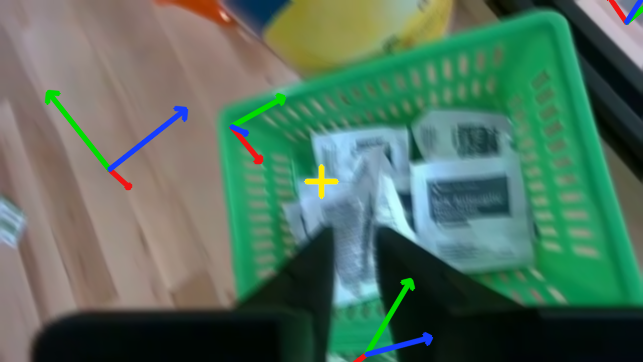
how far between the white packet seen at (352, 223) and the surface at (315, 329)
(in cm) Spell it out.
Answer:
nine centimetres
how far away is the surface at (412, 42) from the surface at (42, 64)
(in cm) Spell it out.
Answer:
thirty-four centimetres
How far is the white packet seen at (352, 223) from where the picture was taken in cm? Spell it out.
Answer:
fifteen centimetres
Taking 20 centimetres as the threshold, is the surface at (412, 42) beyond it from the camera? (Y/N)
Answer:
N
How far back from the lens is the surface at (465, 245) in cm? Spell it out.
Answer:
sixteen centimetres
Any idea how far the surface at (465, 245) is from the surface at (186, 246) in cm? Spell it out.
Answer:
eighteen centimetres
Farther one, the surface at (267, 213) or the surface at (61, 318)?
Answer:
the surface at (267, 213)
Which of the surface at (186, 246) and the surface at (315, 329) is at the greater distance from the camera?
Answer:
the surface at (186, 246)
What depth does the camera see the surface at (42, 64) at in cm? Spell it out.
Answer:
thirty centimetres
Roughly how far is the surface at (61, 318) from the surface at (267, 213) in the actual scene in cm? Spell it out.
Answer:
fourteen centimetres
